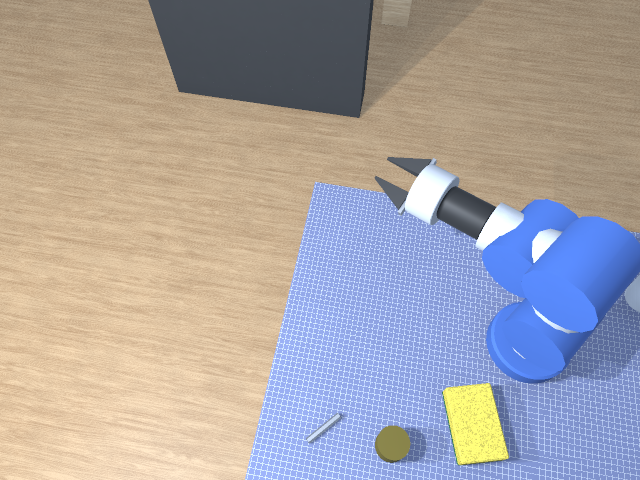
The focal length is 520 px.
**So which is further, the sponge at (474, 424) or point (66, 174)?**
Point (66, 174).

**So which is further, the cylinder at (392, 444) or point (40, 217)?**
Point (40, 217).

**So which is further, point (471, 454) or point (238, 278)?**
Point (238, 278).

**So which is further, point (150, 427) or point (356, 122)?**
Point (356, 122).

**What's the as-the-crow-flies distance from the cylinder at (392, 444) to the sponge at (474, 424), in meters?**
0.13 metres.

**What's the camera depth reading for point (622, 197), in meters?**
1.87 metres.

